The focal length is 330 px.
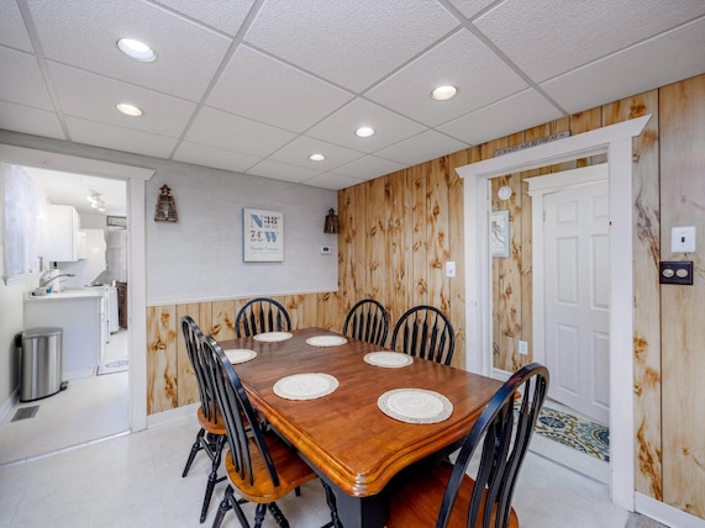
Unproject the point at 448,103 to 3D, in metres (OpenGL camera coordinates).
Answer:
(0.54, 0.90, -1.81)

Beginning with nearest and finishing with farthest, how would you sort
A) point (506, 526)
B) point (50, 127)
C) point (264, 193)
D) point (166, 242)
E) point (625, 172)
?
1. point (506, 526)
2. point (625, 172)
3. point (50, 127)
4. point (166, 242)
5. point (264, 193)

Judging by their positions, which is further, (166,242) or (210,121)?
(166,242)

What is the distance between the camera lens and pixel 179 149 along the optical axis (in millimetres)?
2597

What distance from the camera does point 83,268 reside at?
6.45m

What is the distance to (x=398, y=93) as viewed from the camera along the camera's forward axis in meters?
1.70

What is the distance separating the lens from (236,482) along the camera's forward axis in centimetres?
133

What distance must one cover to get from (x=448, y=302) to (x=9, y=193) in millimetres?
4094

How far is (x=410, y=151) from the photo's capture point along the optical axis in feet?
8.59

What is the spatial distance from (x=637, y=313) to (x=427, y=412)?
4.52ft

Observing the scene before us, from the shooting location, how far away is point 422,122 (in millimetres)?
2078

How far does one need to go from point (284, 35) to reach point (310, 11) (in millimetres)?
166

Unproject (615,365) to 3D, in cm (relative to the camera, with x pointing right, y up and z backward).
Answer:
(148, -57, -181)

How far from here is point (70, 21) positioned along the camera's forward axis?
1.19m

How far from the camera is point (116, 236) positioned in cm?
672

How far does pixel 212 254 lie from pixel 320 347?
154 centimetres

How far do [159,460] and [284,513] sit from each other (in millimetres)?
1086

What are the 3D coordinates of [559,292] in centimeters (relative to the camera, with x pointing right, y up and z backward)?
(188, -26, -293)

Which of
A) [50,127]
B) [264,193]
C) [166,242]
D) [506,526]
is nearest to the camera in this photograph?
[506,526]

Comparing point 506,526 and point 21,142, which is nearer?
point 506,526

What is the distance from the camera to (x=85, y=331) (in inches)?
152

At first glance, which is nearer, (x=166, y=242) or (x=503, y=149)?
(x=503, y=149)

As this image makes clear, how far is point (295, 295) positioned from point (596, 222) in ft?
9.43
